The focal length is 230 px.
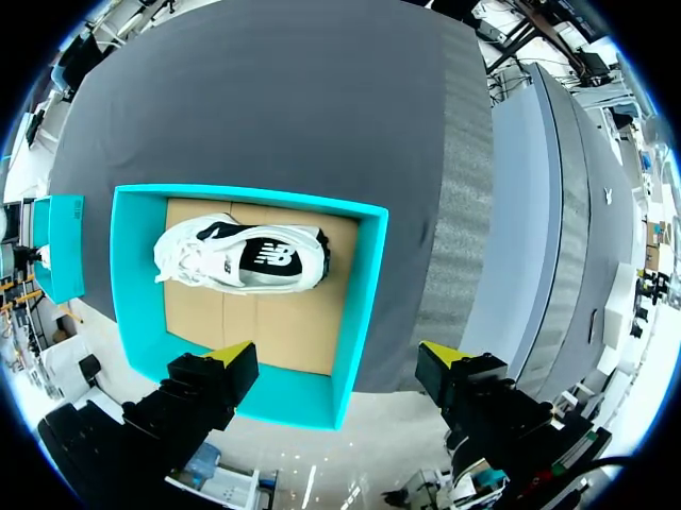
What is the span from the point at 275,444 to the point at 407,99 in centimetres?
222.2

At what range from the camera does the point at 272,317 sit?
360 mm

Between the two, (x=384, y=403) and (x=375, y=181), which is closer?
(x=375, y=181)

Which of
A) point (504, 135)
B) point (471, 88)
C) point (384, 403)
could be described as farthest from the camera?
point (384, 403)

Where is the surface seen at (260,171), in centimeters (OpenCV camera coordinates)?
(-12.6, -14.3, 32.8)

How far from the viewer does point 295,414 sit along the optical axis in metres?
0.266

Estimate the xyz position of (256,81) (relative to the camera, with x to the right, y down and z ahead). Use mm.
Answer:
(-151, -333, 298)

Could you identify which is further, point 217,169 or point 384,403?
point 384,403

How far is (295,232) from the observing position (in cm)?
26.7

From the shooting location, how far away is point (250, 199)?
0.235 meters

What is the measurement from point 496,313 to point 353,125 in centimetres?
52.4

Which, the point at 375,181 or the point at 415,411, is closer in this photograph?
the point at 375,181

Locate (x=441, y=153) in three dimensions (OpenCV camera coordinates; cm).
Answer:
(18.1, -18.8, 33.5)

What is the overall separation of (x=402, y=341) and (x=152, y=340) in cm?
48.5

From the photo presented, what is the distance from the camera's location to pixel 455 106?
32.3 cm

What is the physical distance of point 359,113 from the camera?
0.319 meters

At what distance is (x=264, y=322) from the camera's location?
36.1 cm

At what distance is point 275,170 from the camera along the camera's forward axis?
0.329 metres

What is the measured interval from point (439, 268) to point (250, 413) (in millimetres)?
386

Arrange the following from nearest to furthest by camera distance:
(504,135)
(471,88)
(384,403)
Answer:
1. (471,88)
2. (504,135)
3. (384,403)

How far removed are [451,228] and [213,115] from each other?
48.5cm

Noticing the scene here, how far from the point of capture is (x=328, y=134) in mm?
323

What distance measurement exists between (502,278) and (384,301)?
0.325 metres
